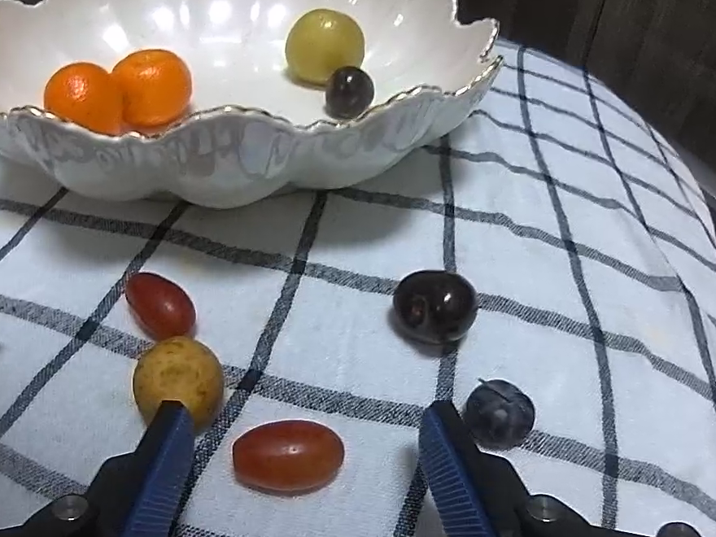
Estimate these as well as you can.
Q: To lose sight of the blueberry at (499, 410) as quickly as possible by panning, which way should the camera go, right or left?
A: left
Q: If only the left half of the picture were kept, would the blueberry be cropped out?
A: yes
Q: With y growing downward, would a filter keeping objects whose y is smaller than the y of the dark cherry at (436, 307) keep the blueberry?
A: no
